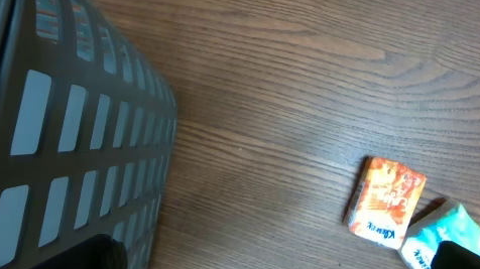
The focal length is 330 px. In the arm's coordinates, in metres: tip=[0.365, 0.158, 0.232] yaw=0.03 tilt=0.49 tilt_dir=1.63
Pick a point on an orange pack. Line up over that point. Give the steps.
Orange pack: pixel (391, 184)
Spot straight below the gripper: (277, 181)
Offset right in the image ≈ 0.106 m
Offset up in the image ≈ 0.000 m
Image right, in the arm's axes = (cos(yaw), sin(yaw)) = (cos(0.03), sin(0.03)) = (1.000, 0.030)
Image up, in the arm's axes = (-sin(yaw), cos(yaw)) = (-0.030, 1.000)
Move = offset right × image right + offset up × image up = 0.106 × (1.000, 0.030) + 0.000 × (-0.030, 1.000) = (0.106, 0.003) m
New position = tip + move = (0.365, 0.158) + (0.106, 0.003) = (0.471, 0.161) m
Distance to move = √(0.106² + 0.003²) = 0.106 m
Lined up before moving (within 0.02 m)? 0.106 ≥ 0.02, so no
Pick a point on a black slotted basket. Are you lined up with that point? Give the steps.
Black slotted basket: pixel (65, 126)
Spot straight below the gripper: (277, 181)
Offset right in the image ≈ -0.078 m
Offset up in the image ≈ 0.038 m
Image right, in the arm's axes = (cos(yaw), sin(yaw)) = (cos(0.03), sin(0.03)) = (1.000, 0.030)
Image up, in the arm's axes = (-sin(yaw), cos(yaw)) = (-0.030, 1.000)
Move = offset right × image right + offset up × image up = -0.078 × (1.000, 0.030) + 0.038 × (-0.030, 1.000) = (-0.079, 0.036) m
New position = tip + move = (0.365, 0.158) + (-0.079, 0.036) = (0.286, 0.194) m
Distance to move = √((-0.079)² + 0.036²) = 0.087 m
Lined up (within 0.02 m)? 0.087 ≥ 0.02, so no
